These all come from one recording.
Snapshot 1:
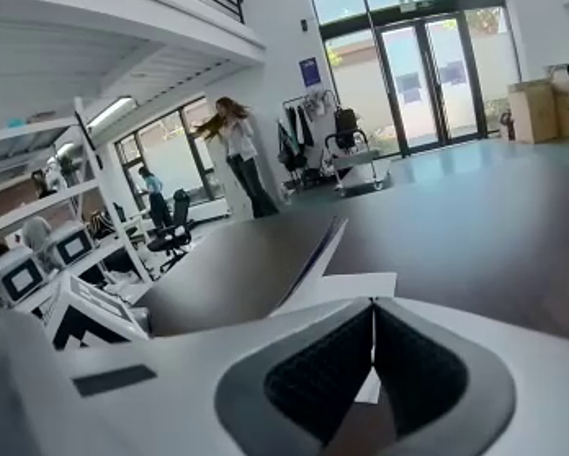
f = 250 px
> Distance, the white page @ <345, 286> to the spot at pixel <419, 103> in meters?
Around 4.47m
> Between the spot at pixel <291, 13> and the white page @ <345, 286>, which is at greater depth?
The spot at pixel <291, 13>
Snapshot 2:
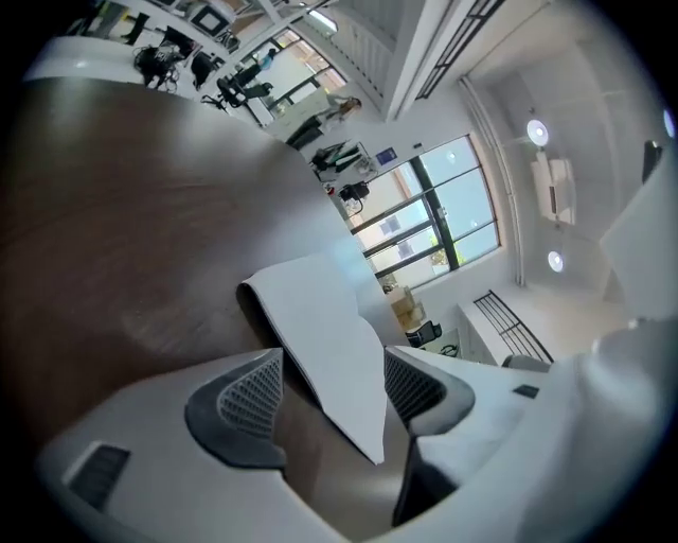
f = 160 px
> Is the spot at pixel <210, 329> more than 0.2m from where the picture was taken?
Nope
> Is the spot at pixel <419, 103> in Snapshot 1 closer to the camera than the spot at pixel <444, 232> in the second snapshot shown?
Yep
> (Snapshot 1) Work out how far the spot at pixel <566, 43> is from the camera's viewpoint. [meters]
Around 1.59m
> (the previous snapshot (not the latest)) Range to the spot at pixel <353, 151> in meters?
Around 3.96m
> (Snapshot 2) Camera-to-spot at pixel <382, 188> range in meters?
Around 3.87m
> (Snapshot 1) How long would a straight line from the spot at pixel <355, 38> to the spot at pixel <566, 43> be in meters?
Around 4.08m
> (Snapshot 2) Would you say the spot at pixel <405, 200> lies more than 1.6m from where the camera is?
Yep
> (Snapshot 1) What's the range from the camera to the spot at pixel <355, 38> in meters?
Around 3.41m
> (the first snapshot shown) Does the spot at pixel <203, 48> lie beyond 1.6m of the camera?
Yep
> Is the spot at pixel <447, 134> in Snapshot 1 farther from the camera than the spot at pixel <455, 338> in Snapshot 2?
Nope
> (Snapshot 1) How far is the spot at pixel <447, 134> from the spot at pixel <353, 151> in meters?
Around 1.85m
